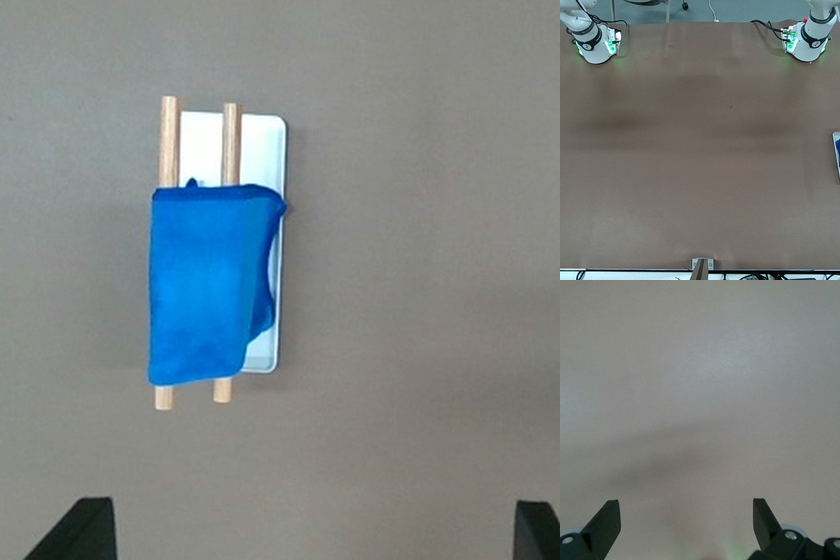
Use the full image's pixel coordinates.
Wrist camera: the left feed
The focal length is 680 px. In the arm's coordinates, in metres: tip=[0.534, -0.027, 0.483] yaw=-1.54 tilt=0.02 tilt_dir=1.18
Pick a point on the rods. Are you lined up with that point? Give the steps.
Rods: at (166, 137)
Going straight down, the gripper lands at: (357, 310)
Gap right in the image ≈ -0.135 m
Gap up in the image ≈ 0.148 m
Image right, in the arm's axes = (cos(yaw), sin(yaw)) = (cos(-1.54), sin(-1.54)) = (0.031, -1.000)
Image up, in the arm's axes = (-sin(yaw), cos(yaw)) = (1.000, 0.031)
Move = gap right × image right + gap up × image up = -0.135 × (0.031, -1.000) + 0.148 × (1.000, 0.031) = (0.144, 0.140) m
Target = tip + move = (0.534, -0.027) + (0.144, 0.140) = (0.678, 0.113) m
Distance to move = √(0.144² + 0.140²) = 0.201 m
Lined up (within 0.02 m)? 0.201 ≥ 0.02, so no
